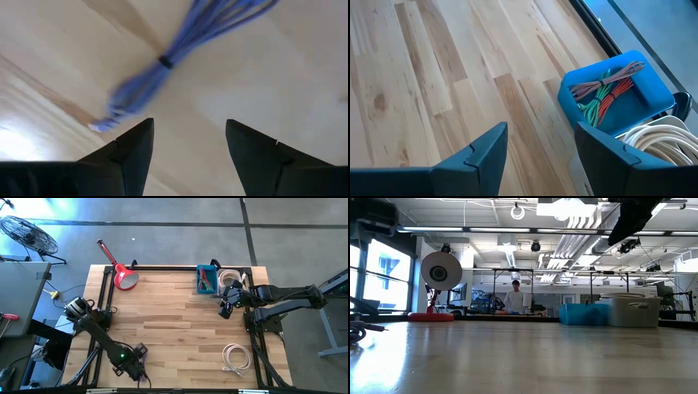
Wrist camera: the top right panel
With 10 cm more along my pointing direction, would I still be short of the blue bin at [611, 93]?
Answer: Yes
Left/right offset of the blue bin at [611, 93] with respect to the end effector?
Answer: Just about 157 mm right.
